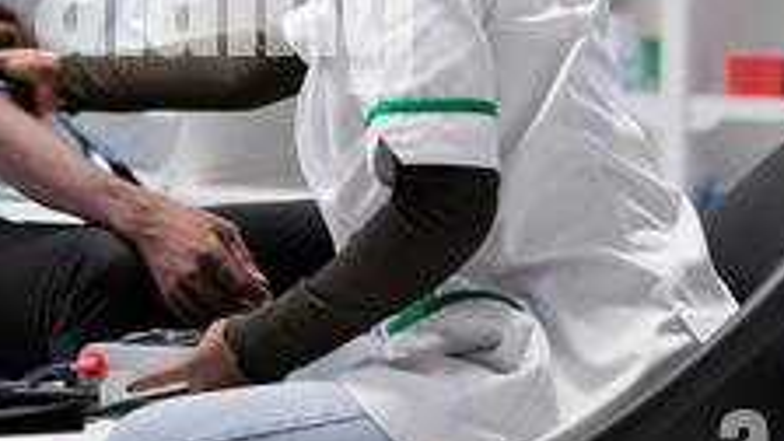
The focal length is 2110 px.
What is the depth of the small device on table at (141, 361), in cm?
203.5
